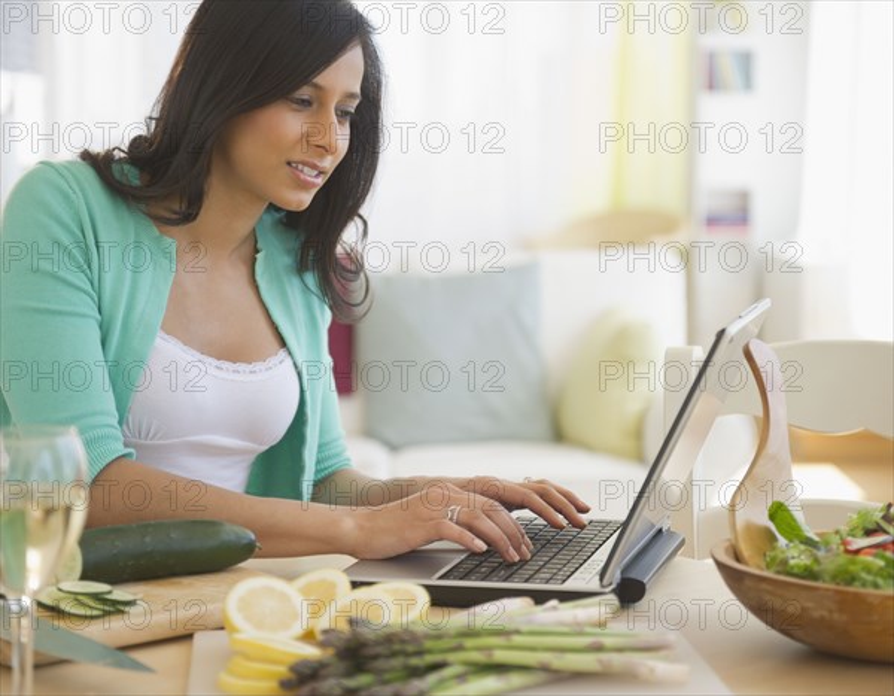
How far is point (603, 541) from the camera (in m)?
1.694
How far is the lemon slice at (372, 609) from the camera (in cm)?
156.9
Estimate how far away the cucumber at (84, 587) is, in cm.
159.9
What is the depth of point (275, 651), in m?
1.468
